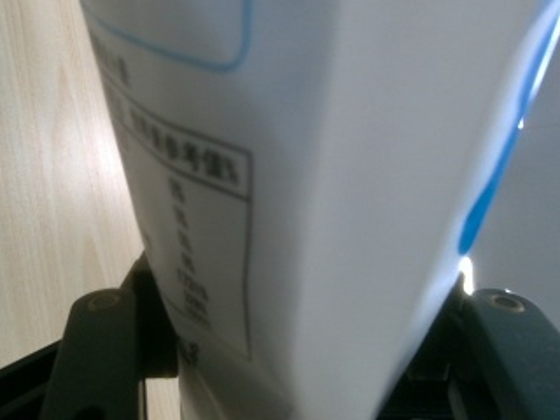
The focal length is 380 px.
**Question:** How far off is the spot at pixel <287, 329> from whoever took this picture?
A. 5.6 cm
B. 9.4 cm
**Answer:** A. 5.6 cm

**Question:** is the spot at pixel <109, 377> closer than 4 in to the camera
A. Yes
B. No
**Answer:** A. Yes

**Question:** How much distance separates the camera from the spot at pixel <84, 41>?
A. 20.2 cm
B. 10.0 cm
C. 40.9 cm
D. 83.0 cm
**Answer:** A. 20.2 cm

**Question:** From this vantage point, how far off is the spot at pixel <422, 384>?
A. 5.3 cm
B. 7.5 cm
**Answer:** B. 7.5 cm

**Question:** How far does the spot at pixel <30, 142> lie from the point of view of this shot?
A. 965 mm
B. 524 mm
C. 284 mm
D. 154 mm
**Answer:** D. 154 mm

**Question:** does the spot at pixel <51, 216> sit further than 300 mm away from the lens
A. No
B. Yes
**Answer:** A. No

